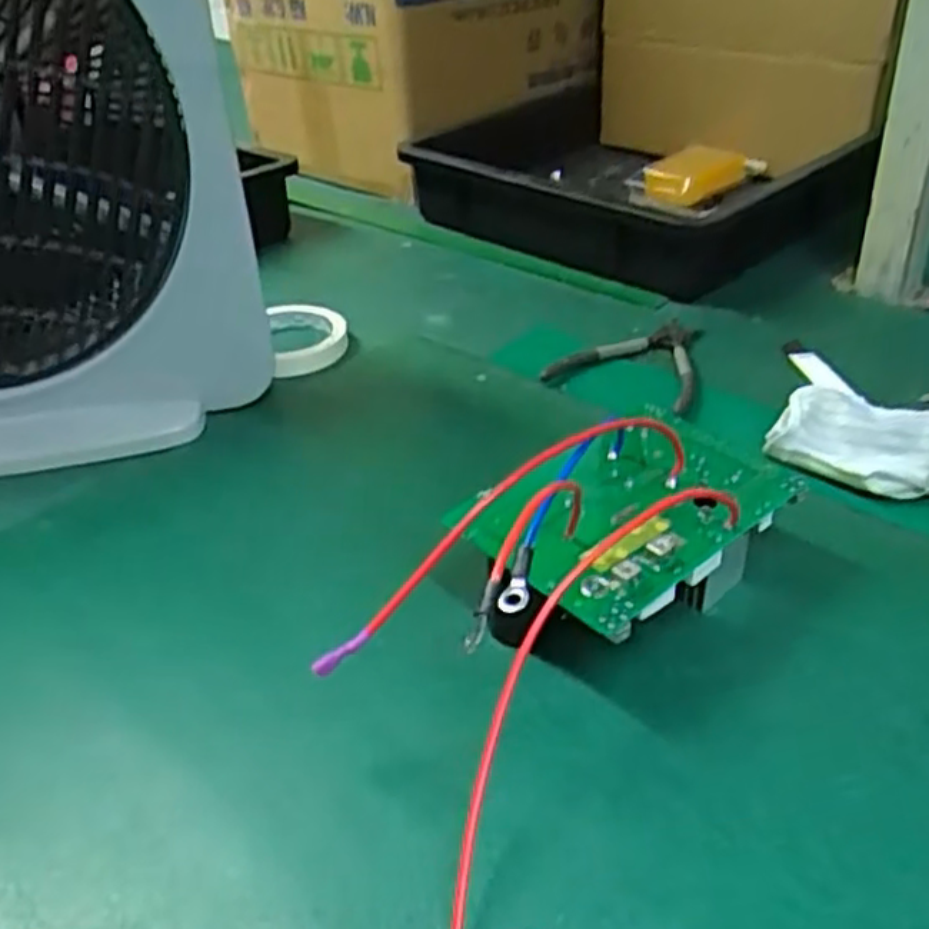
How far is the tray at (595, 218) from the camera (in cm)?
93.5
